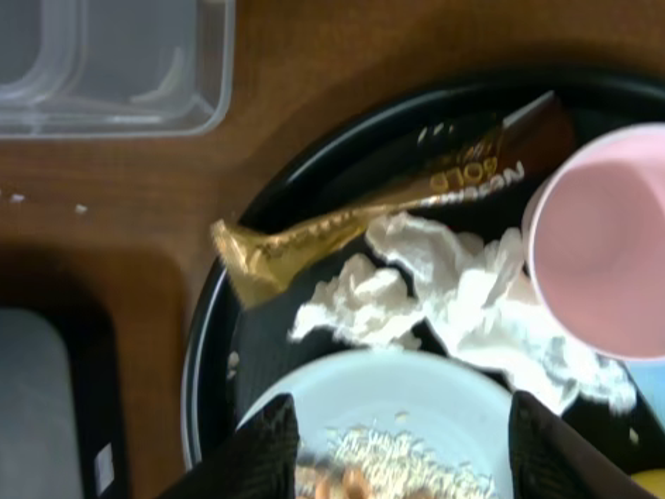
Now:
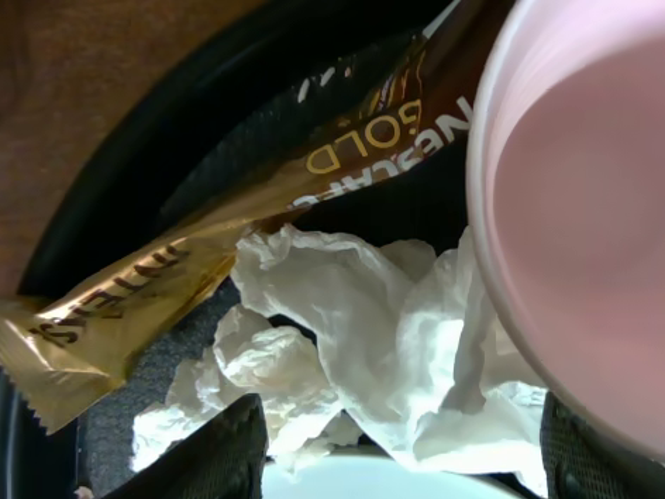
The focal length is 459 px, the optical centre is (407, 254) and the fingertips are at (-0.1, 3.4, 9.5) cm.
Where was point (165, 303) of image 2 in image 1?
[321, 245]
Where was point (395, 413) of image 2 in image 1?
[451, 322]
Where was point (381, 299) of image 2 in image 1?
[450, 262]
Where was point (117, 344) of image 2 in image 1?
[294, 264]
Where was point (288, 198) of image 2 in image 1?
[416, 198]
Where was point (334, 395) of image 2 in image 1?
[420, 308]
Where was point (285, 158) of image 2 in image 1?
[416, 176]
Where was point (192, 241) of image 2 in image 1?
[360, 212]
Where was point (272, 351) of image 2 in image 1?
[384, 282]
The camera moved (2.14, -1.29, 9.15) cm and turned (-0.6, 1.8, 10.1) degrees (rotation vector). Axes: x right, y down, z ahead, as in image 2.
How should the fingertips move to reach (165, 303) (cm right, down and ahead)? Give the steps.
In image 1: (321, 245)
Lens distortion: small
Without the rotation = (321, 245) rotated by (0.6, -1.8, -10.1) degrees = (305, 257)
Disparity in x = 305 − 165 = 140 px
Pixels from centre = 305 − 407 = -102 px
Depth = (focal length × move right − pixels from centre × move ahead) ÷ disparity = (459 × 2.14 − (-102) × 9.15) ÷ 140 = (982.26 − (-933.3)) ÷ 140 = 1915.56 ÷ 140 = 13.7 cm
Right of the camera = (x − centre x) × depth ÷ focal length = (165 − 407) × 13.7 ÷ 459 = -7.2 cm
Down from the camera = (y − centre y) × depth ÷ focal length = (303 − 254) × 13.7 ÷ 459 = 1.5 cm
From the fingertips = (right, down, depth) − fingertips = (-7.2, 1.5, 13.7) − (-0.1, 3.4, 9.5) = (-7.1, -1.9, 4.2) cm
Between the fingers? no
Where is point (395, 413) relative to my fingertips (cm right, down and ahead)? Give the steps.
In image 1: (451, 322)
Lens distortion: small
Without the rotation = (451, 322) rotated by (0.6, -1.8, -10.1) degrees = (447, 309)
Disparity in y = 309 − 413 = -104 px
Pixels from centre = 309 − 254 = 55 px
Depth = (focal length × move down − pixels from centre × move ahead) ÷ disparity = (459 × (-1.29) − 55 × 9.15) ÷ (-104) = (-592.11 − 503.25) ÷ (-104) = -1095.36 ÷ (-104) = 10.5 cm
Right of the camera = (x − centre x) × depth ÷ focal length = (395 − 407) × 10.5 ÷ 459 = -0.3 cm
Down from the camera = (y − centre y) × depth ÷ focal length = (413 − 254) × 10.5 ÷ 459 = 3.6 cm
From the fingertips = (right, down, depth) − fingertips = (-0.3, 3.6, 10.5) − (-0.1, 3.4, 9.5) = (-0.2, 0.2, 1.0) cm
Between the fingers? maybe
